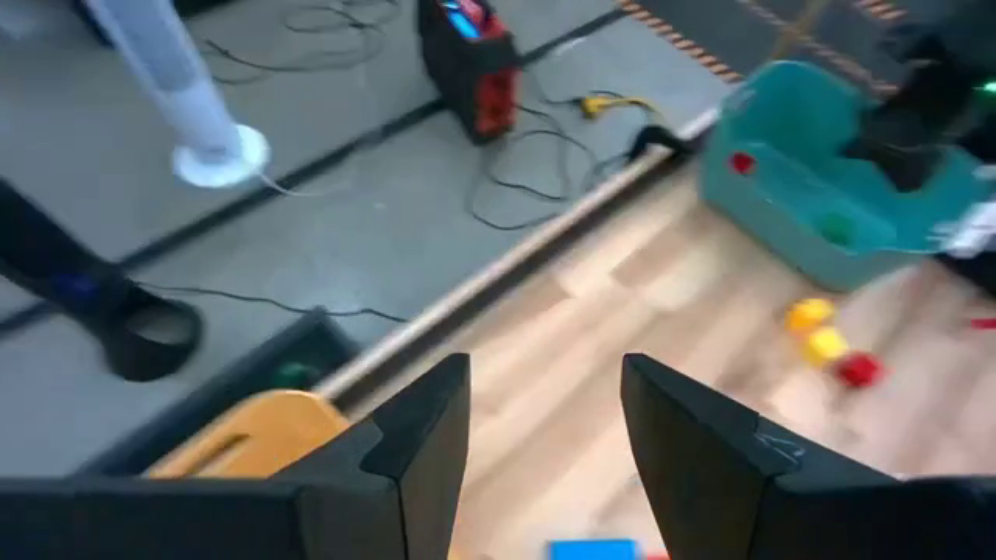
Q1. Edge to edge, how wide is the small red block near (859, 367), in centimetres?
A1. 4.0

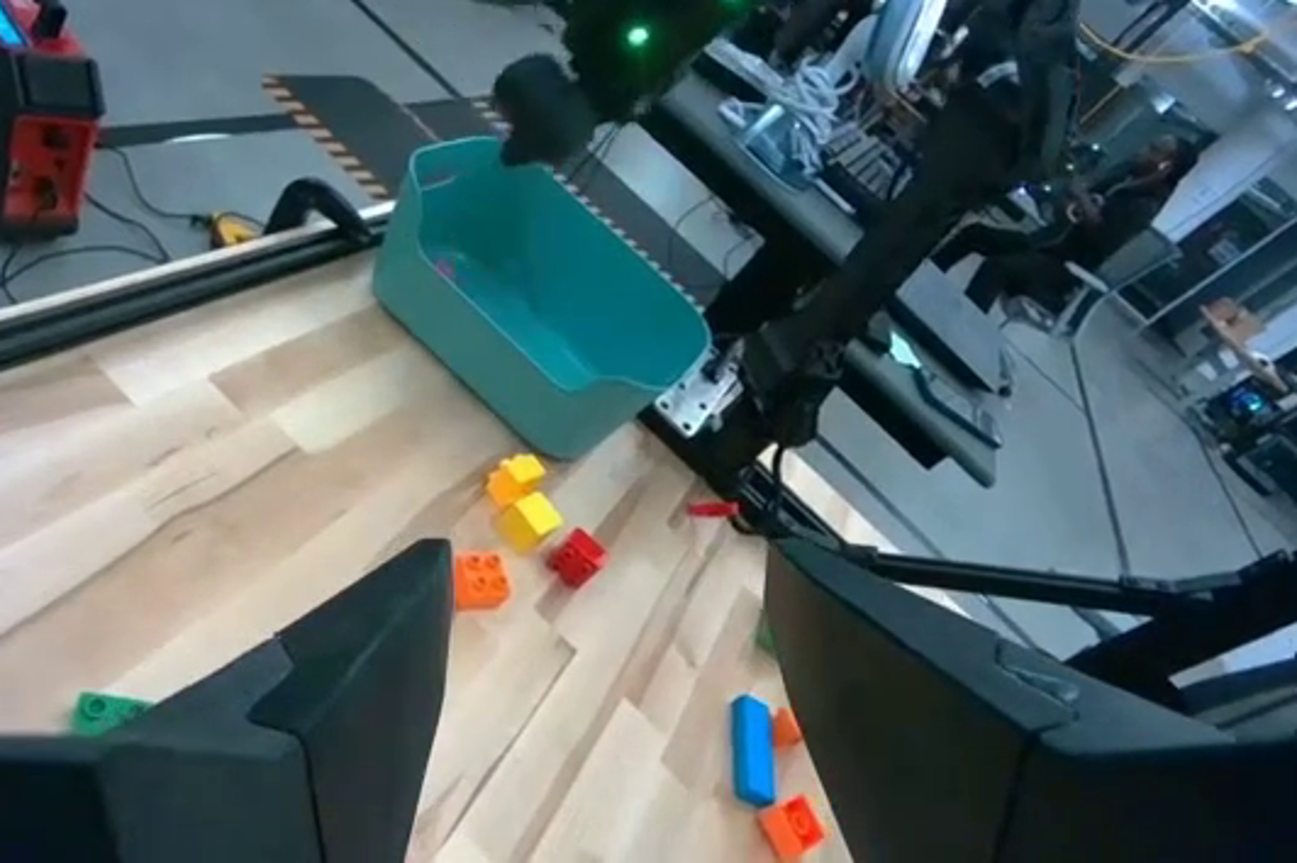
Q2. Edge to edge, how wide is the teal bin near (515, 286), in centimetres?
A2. 25.0

